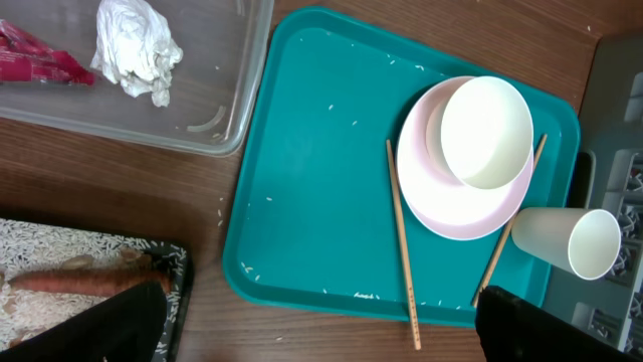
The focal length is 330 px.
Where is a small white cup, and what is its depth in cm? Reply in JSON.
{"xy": [570, 236], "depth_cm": 33.7}
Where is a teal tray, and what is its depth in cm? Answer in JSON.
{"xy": [311, 252], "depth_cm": 35.1}
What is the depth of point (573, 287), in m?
0.399
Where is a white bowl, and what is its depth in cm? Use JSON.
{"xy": [480, 152], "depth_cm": 38.9}
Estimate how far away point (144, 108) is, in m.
0.297
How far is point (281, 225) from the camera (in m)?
0.340
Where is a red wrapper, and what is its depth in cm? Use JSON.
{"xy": [32, 63], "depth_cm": 24.9}
